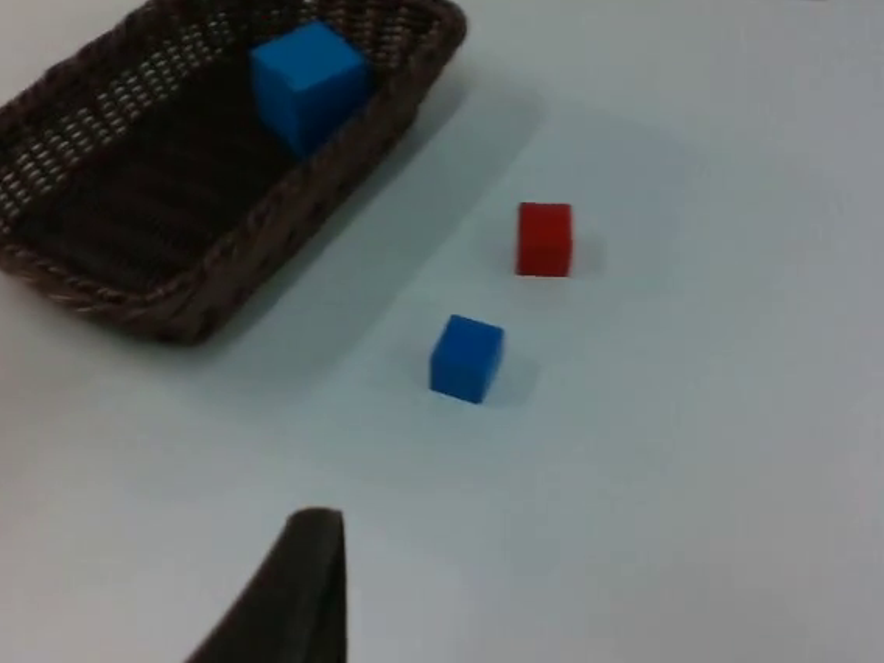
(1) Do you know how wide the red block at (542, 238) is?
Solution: 2.9 centimeters
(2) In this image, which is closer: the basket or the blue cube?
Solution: the basket
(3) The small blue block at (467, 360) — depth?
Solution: 44.8 centimeters
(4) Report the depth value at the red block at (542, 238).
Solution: 50.0 centimeters
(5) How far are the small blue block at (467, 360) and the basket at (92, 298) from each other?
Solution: 17.6 centimeters
